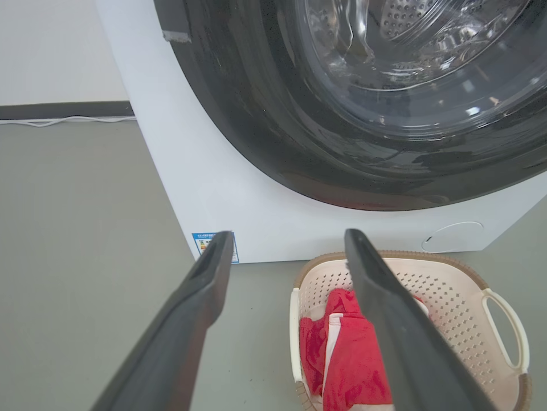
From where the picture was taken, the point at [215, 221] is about 0.462 m away.
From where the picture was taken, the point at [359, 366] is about 0.372 m away.
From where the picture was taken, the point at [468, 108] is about 0.351 m away.
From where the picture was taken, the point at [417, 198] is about 0.378 m away.
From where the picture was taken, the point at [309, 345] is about 0.425 m away.
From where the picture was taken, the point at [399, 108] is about 0.351 m away.
